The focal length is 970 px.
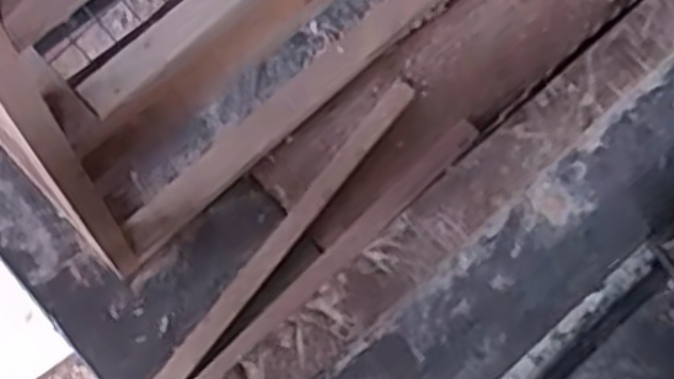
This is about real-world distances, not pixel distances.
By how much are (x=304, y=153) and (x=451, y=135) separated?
3.98 inches

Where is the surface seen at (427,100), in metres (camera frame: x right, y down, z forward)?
(0.063, -0.061, 0.676)

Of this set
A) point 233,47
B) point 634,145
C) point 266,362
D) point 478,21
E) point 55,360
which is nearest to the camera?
point 233,47

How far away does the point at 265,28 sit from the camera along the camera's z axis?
49.3 cm

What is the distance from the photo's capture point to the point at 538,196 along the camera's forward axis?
0.614m

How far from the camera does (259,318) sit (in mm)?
616

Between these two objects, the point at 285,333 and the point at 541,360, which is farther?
the point at 541,360

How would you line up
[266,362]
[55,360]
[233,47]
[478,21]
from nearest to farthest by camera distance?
[233,47], [266,362], [478,21], [55,360]

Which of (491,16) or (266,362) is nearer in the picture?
(266,362)

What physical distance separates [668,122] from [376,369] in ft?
0.822

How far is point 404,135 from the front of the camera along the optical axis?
2.181 ft

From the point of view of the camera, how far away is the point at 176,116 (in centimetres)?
48.1

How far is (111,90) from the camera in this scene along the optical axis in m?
0.411

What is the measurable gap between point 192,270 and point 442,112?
20.3 centimetres

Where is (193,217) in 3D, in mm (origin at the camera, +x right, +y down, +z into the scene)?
(-96, 19, 643)

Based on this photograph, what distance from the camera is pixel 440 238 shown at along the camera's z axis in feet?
1.955

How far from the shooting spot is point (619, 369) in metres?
0.634

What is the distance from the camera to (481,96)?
68.2 centimetres

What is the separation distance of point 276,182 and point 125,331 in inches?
5.57

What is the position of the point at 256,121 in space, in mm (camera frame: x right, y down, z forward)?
(-54, -46, 645)

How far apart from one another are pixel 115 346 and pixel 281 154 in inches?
6.70

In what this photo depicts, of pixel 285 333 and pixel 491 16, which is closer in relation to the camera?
pixel 285 333

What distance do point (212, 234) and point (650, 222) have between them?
294mm
